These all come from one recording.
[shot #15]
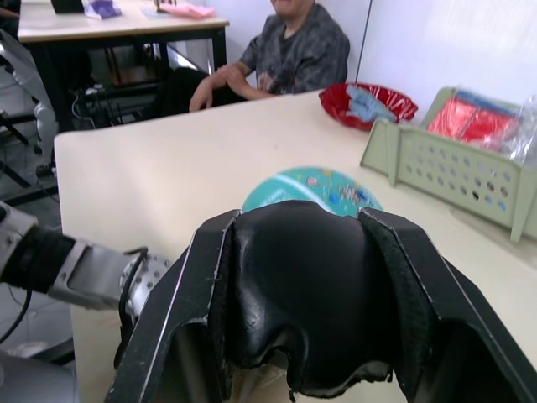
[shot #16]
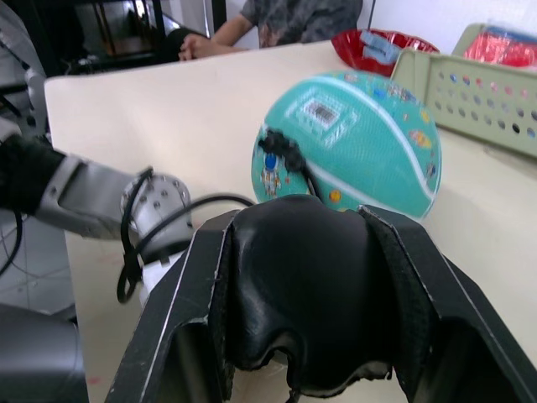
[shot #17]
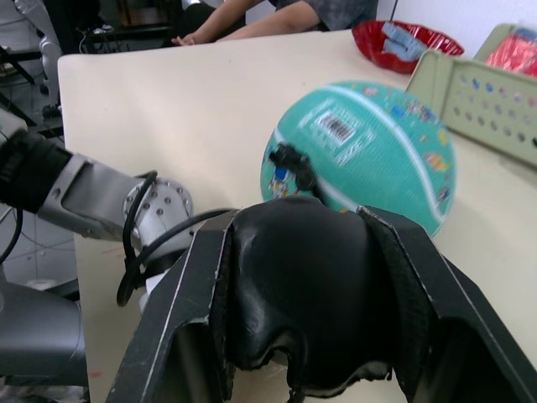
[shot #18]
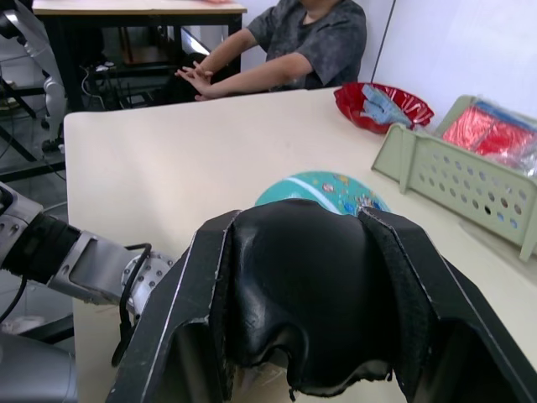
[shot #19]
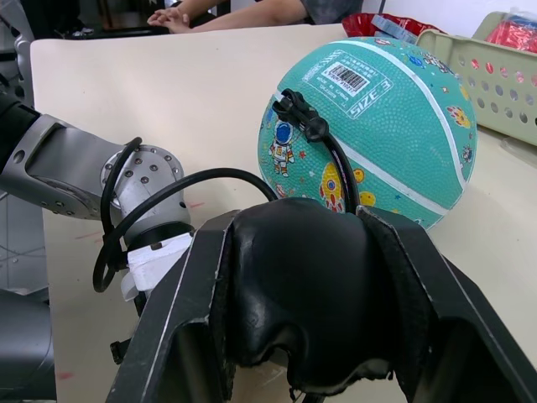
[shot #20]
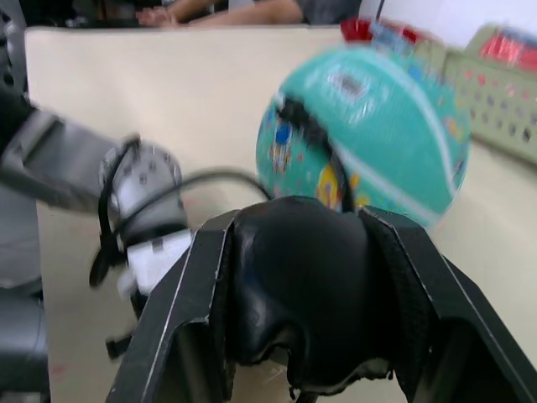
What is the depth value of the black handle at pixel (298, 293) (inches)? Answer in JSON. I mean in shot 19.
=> {"result_in": 2.5}
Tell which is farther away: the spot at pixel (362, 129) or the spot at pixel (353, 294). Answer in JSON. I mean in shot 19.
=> {"result": "spot at pixel (362, 129)"}
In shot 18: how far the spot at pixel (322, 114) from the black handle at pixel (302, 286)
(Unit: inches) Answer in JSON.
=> {"result_in": 31.3}
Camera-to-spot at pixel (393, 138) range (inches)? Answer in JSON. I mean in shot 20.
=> {"result_in": 8.8}
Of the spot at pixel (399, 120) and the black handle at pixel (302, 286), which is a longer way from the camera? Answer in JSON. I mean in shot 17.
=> {"result": "spot at pixel (399, 120)"}
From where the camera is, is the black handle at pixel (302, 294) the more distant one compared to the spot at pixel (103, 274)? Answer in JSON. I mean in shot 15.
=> {"result": false}
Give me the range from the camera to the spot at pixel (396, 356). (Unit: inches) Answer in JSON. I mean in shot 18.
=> {"result_in": 2.6}
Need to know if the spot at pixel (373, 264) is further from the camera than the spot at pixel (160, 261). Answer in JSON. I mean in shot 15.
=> {"result": false}
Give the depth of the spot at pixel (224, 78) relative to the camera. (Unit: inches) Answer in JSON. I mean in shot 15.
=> {"result_in": 55.8}
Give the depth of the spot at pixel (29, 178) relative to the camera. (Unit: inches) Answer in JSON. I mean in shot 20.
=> {"result_in": 8.2}
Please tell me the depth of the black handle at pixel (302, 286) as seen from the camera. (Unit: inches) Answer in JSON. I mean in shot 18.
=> {"result_in": 2.6}
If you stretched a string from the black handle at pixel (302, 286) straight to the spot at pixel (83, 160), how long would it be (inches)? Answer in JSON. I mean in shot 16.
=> {"result_in": 10.7}
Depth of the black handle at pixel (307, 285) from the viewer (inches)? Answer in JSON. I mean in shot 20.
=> {"result_in": 2.6}
